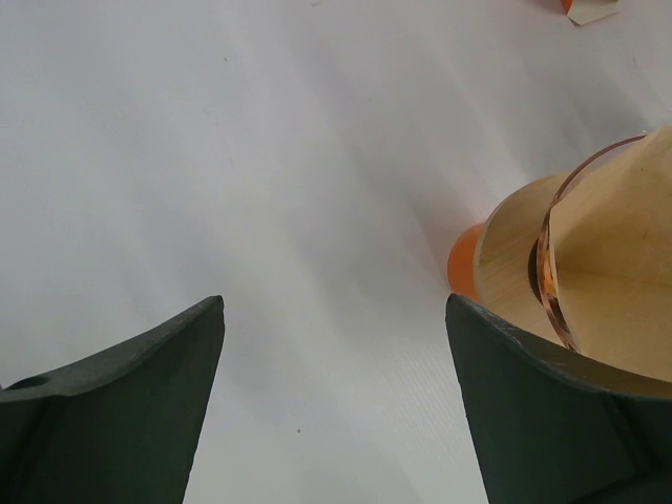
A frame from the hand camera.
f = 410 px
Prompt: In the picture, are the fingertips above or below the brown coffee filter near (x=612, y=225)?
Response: below

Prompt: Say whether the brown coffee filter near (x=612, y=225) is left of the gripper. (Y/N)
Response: N

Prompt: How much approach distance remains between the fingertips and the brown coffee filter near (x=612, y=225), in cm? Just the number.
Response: 6.9

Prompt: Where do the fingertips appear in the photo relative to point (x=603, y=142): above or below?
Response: below

